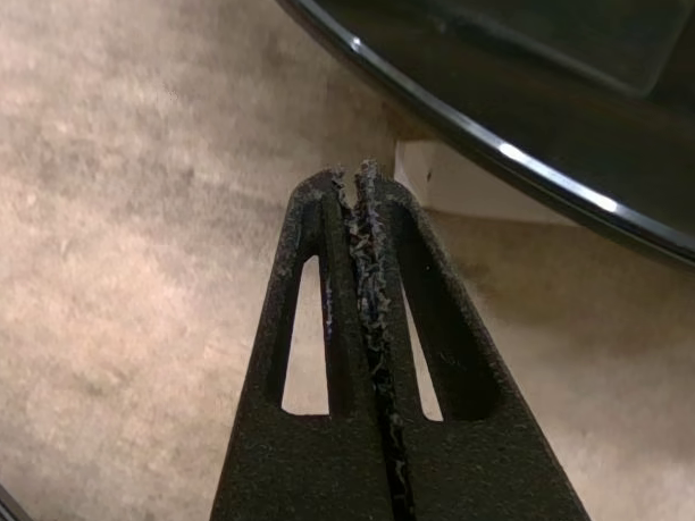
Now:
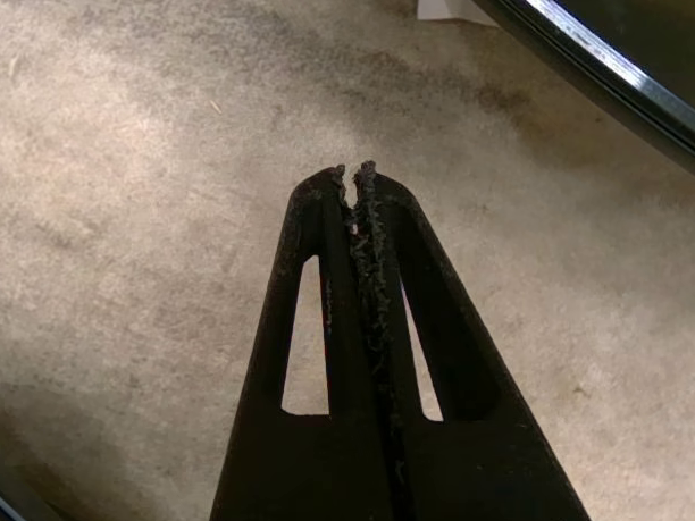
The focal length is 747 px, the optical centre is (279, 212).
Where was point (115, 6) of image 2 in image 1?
[151, 200]
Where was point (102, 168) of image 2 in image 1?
[133, 326]
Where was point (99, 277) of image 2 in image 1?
[124, 421]
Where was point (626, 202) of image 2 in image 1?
[578, 353]
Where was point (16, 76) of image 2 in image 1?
[66, 253]
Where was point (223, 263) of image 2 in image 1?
[233, 407]
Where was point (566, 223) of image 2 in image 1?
[529, 370]
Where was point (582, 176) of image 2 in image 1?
[538, 331]
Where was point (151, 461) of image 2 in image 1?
out of view
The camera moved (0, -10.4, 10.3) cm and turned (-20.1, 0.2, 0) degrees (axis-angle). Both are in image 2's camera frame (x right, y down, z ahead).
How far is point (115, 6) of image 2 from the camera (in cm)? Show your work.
Match in image 1: (151, 200)
Lens distortion: small
With the camera's turn undone = (151, 200) rotated by (20.1, -0.2, 0) degrees = (139, -75)
Parallax in y = -75 - 6 = -81 px
Pixels from centre = -75 - 212 = -287 px
Depth = (focal length × move down - pixels from centre × move ahead) / parallax = (747 × (-10.4) - (-287) × 10.3) / (-81) = (-7768.8 - (-2956.1)) / (-81) = -4812.7 / (-81) = 59.4 cm
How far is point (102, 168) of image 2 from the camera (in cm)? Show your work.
Match in image 1: (133, 326)
Lens distortion: small
With the camera's turn undone = (133, 326) rotated by (20.1, -0.2, 0) degrees = (129, 61)
Parallax in y = 61 - 168 = -107 px
Pixels from centre = 61 - 212 = -151 px
Depth = (focal length × move down - pixels from centre × move ahead) / parallax = (747 × (-10.4) - (-151) × 10.3) / (-107) = (-7768.8 - (-1555.3)) / (-107) = -6213.5 / (-107) = 58.1 cm
